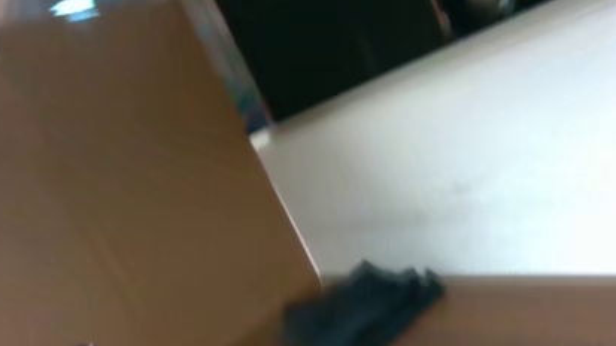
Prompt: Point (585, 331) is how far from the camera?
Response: 59.9 cm

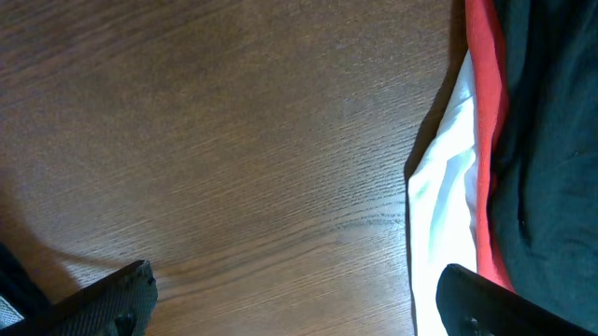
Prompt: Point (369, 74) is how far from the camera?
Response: 19.2 cm

